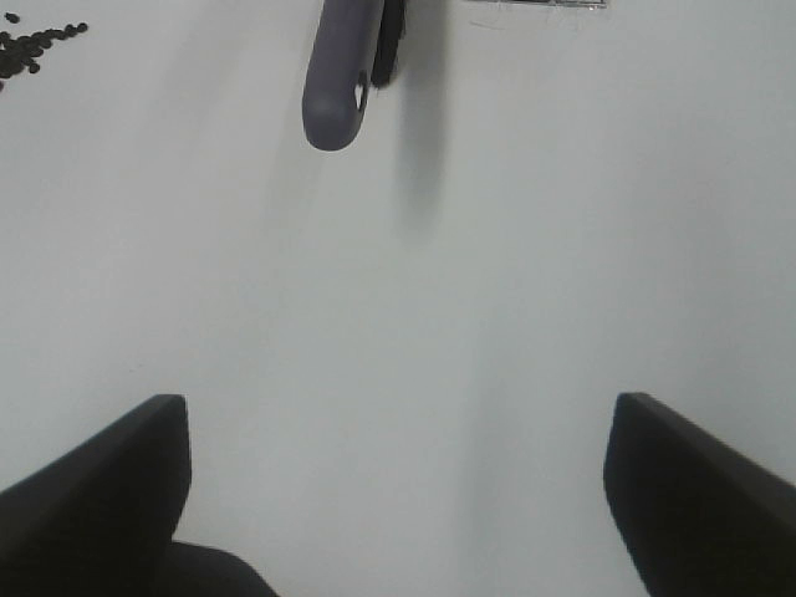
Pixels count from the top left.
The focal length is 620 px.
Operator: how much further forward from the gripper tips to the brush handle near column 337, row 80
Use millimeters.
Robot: roughly 196 mm
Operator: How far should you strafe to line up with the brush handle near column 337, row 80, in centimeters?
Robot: 2.4 cm to the left
